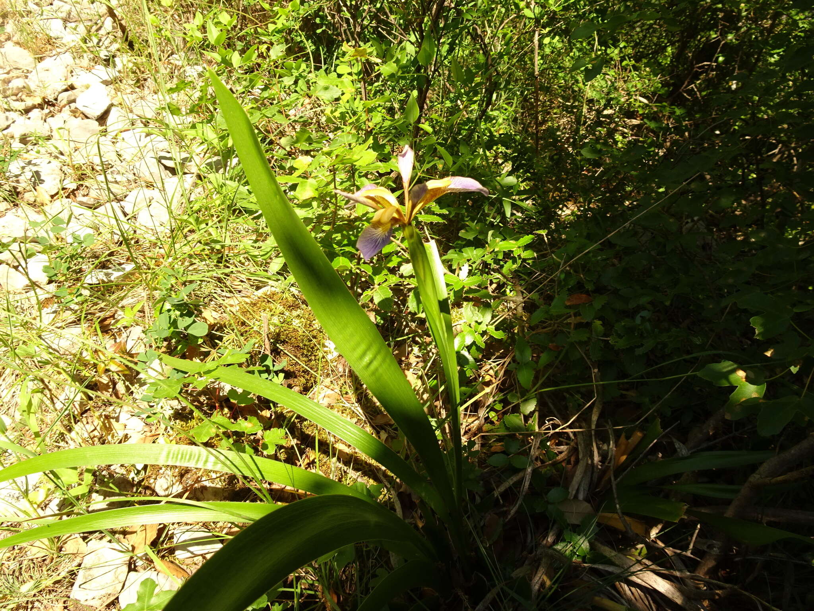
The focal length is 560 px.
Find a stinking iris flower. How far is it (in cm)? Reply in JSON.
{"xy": [410, 205], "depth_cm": 34.7}
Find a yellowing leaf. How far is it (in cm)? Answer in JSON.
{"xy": [620, 526], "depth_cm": 44.4}
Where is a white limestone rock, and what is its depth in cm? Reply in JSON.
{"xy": [100, 574], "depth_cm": 49.9}
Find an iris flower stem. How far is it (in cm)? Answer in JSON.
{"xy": [441, 340], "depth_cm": 38.0}
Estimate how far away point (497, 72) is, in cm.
68.7
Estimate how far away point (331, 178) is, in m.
0.579
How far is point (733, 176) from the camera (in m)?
0.499
